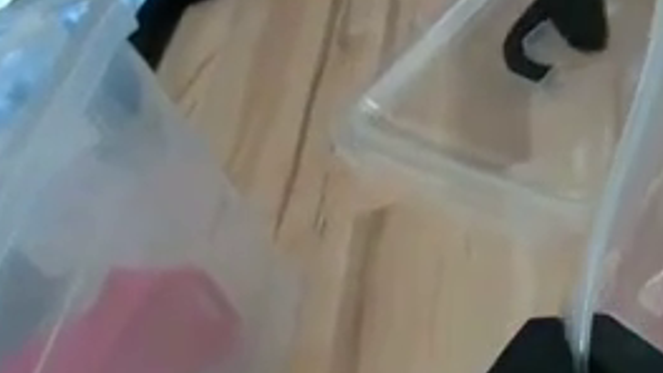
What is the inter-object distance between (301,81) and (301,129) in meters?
0.049

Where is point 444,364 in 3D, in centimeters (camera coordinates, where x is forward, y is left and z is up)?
(30.2, -4.3, -6.7)

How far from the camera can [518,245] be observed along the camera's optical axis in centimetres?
32.4

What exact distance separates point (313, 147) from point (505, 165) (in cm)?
12.4

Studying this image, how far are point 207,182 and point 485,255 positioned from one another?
11.4cm

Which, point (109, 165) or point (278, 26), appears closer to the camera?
point (109, 165)

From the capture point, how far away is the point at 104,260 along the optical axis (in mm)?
288

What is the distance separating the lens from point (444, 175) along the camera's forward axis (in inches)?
14.84

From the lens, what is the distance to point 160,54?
0.632m

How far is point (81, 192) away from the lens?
0.909ft

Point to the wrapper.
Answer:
[598,270]

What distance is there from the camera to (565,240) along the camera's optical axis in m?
0.313

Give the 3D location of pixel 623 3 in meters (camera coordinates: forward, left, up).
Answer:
(0.395, -0.147, 0.092)

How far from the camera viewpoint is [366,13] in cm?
52.1

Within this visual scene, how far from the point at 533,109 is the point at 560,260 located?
0.095 metres

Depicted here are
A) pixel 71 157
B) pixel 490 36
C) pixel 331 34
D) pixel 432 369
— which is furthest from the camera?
pixel 331 34

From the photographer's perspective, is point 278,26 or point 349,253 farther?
point 278,26

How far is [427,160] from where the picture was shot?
1.283 feet
